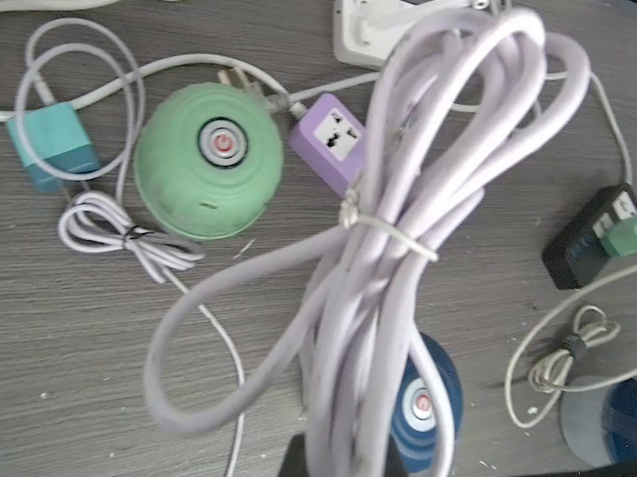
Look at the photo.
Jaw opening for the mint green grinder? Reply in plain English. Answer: A gripper closing on the mint green grinder needs an opening of about 8.1 cm.
